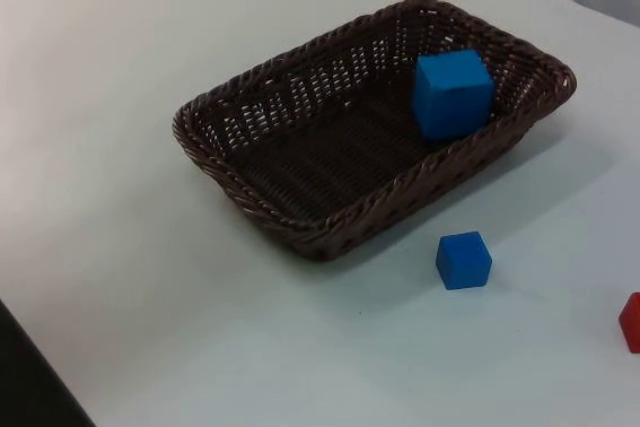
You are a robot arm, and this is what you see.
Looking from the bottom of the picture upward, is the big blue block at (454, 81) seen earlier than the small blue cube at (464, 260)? no
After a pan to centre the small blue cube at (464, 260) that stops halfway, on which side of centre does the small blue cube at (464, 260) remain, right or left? right
